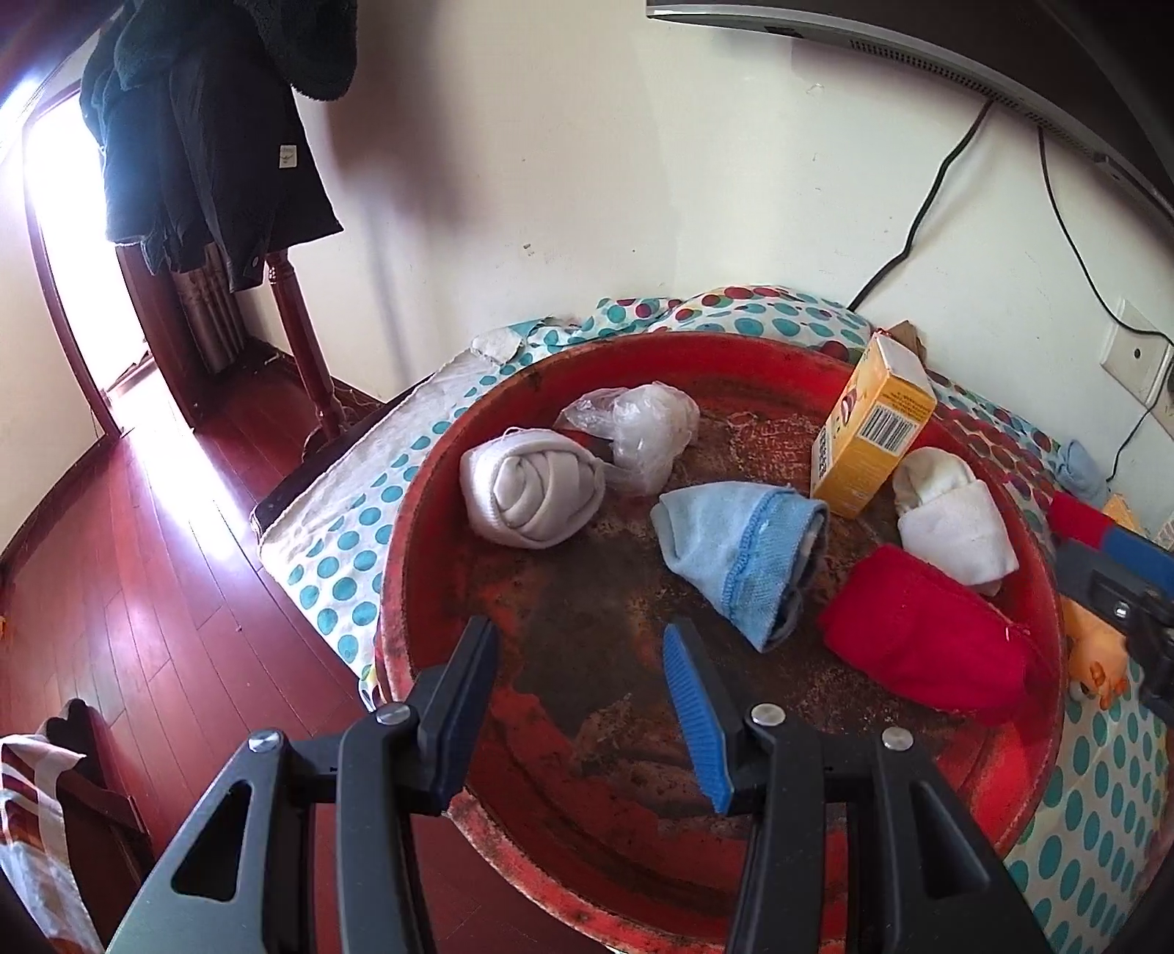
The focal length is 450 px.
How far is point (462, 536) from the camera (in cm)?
19.7
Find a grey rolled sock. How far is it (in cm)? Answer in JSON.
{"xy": [529, 489], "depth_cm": 17.2}
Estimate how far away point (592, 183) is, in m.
0.456
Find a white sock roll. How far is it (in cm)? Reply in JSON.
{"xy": [954, 522], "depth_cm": 16.3}
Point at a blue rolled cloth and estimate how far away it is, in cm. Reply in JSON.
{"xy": [742, 555], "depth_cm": 14.8}
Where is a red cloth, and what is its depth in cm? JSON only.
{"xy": [925, 639], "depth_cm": 12.5}
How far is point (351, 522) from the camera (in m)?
0.408
